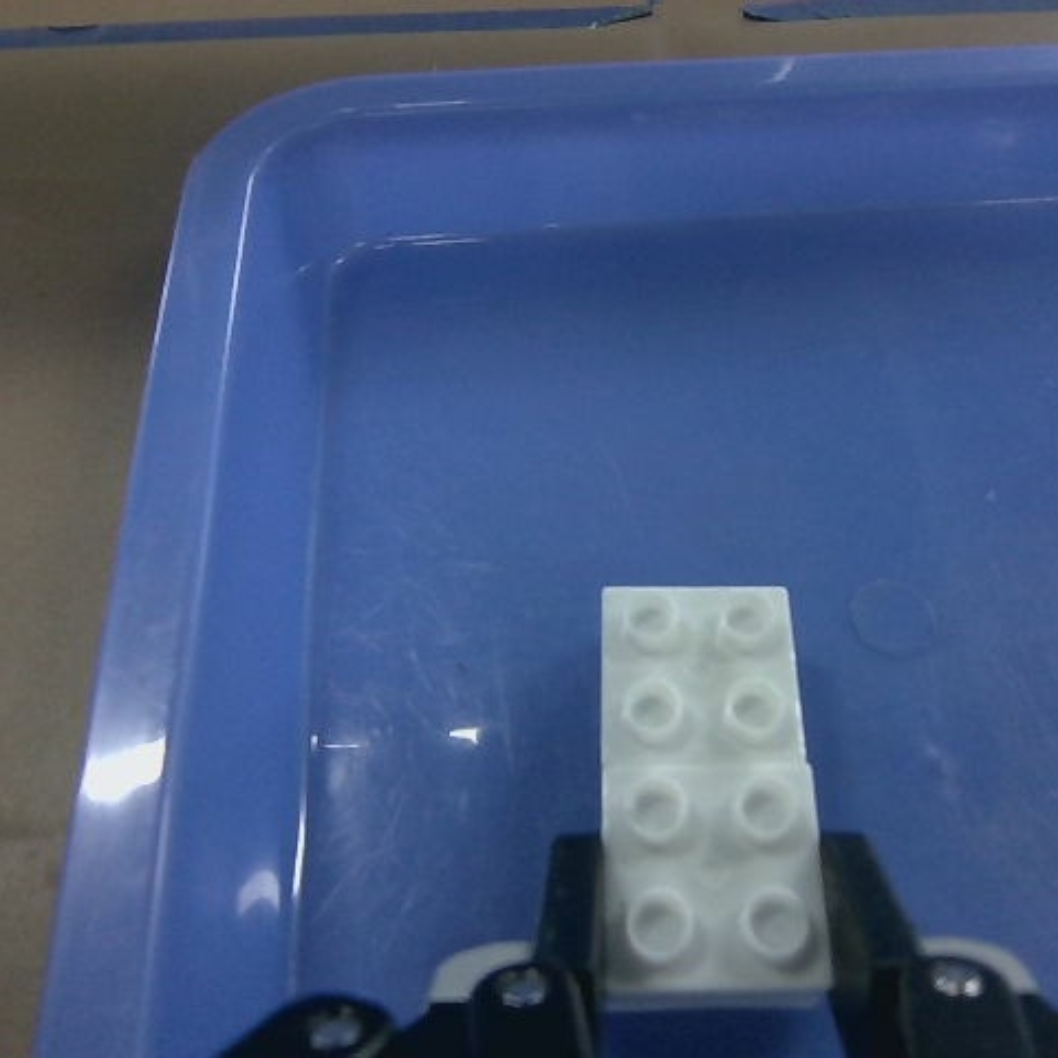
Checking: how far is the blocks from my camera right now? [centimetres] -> 15.5
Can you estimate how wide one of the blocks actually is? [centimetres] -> 3.2
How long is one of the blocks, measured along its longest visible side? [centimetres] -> 6.5
